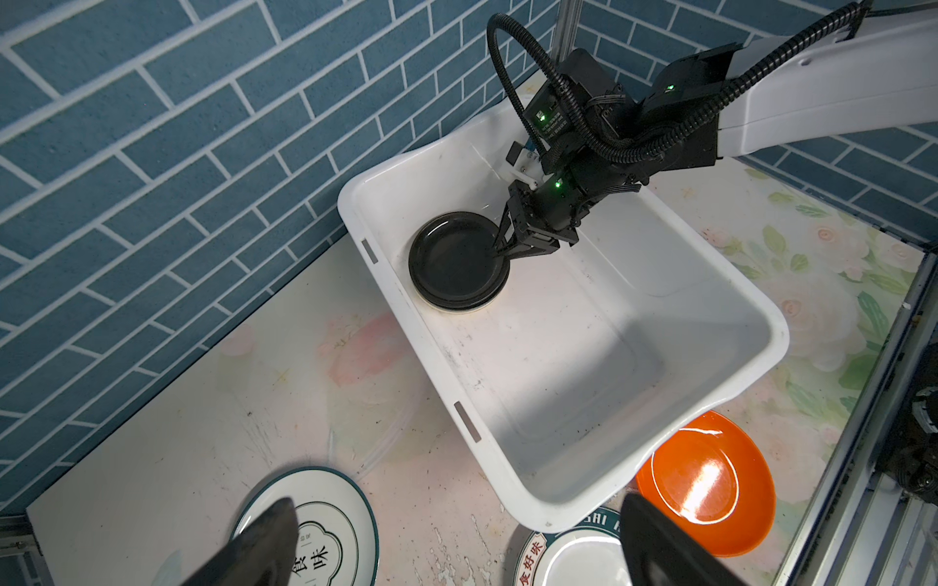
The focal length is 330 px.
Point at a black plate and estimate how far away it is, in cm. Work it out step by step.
Position in the image: (457, 273)
Edge pixels: (442, 215), (472, 308)
Apparent size = √((472 − 442)² + (308 − 215)²) = 98 px
True size ≈ 15.0 cm
Distance from the camera = focal length × true size / apparent size = 330 × 15.0 / 98 = 50.5 cm
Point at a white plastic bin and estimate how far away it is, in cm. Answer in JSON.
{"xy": [627, 332], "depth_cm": 46.3}
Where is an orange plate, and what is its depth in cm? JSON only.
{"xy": [705, 479], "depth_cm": 39.3}
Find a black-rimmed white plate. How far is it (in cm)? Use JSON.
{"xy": [337, 544], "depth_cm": 38.9}
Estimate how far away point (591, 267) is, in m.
0.495
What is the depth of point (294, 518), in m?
0.092
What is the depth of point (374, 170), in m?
0.417
